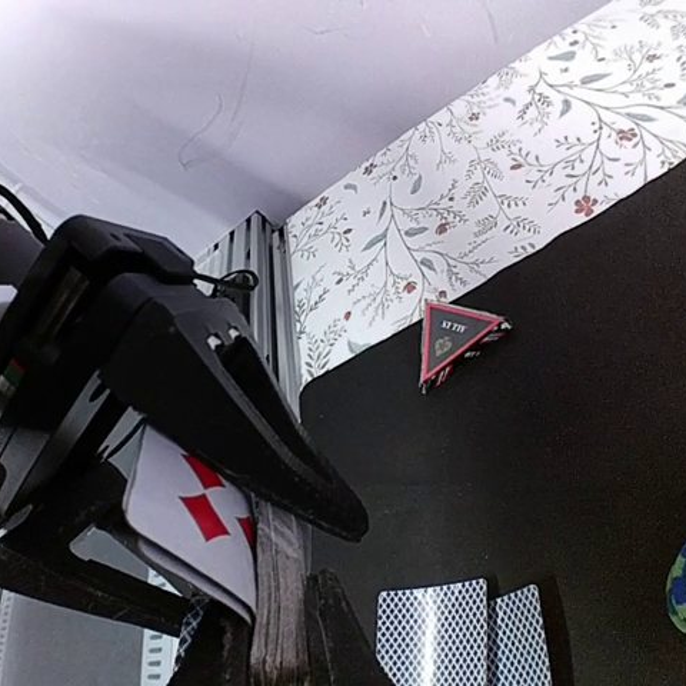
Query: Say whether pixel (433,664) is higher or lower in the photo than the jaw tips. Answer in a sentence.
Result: In the photo, pixel (433,664) appears lower than the jaw tips.
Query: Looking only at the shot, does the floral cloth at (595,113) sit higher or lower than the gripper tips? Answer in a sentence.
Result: The floral cloth at (595,113) is higher in the shot.
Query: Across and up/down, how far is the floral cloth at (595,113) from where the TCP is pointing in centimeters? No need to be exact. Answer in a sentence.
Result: For a straight-on approach to the floral cloth, shift the end effector 25 cm to the right and 12 cm up.
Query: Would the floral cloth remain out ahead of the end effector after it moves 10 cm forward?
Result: Yes
